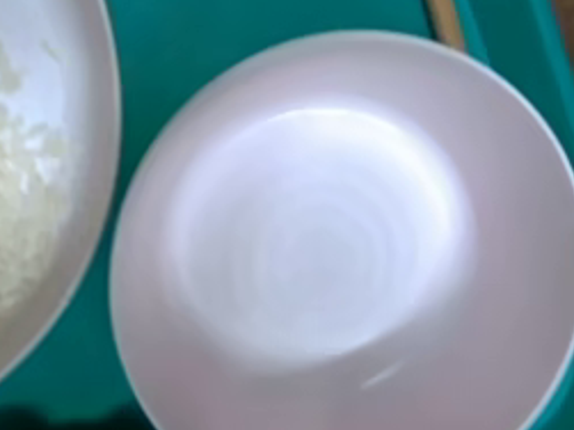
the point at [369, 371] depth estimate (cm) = 22.9
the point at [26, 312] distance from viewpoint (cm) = 20.4
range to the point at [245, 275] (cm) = 22.3
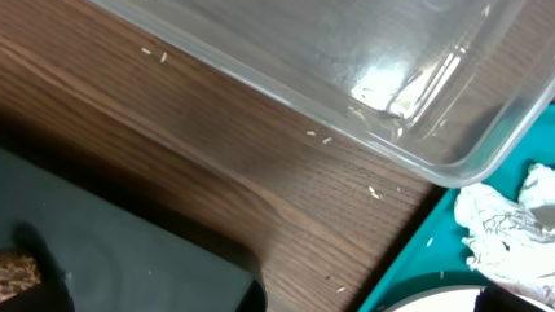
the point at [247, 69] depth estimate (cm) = 27.0
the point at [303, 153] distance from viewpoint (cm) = 28.4
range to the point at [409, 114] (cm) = 27.3
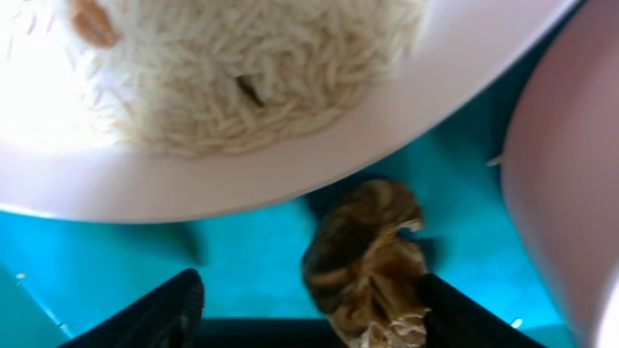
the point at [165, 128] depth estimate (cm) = 7.5
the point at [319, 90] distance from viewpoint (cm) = 7.0
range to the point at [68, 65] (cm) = 6.7
